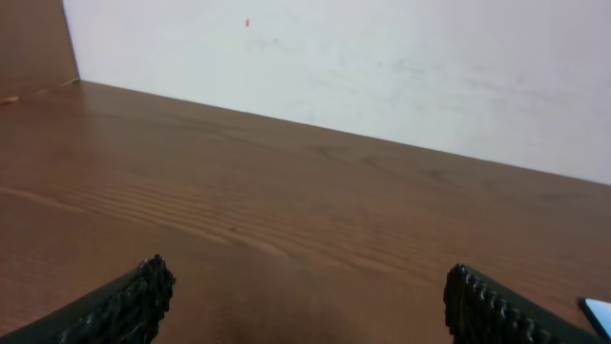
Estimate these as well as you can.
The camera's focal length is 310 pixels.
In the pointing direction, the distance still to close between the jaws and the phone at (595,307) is 15.7 centimeters.
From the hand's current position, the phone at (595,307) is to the right.
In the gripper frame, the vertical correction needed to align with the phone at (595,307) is 19.6 centimeters down.
